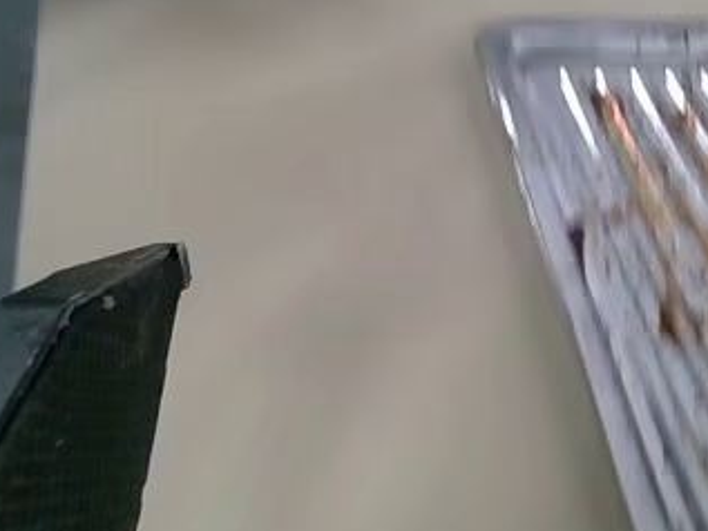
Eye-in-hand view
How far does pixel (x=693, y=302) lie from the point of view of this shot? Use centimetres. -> Roughly 21cm.
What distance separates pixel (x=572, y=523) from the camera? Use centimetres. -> Roughly 17cm.
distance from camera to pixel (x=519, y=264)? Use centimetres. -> Roughly 23cm.
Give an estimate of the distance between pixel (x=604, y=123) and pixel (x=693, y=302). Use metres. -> Roughly 0.08m.
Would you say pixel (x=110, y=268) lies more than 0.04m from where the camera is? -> Yes.
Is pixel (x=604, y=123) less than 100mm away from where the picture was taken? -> No.
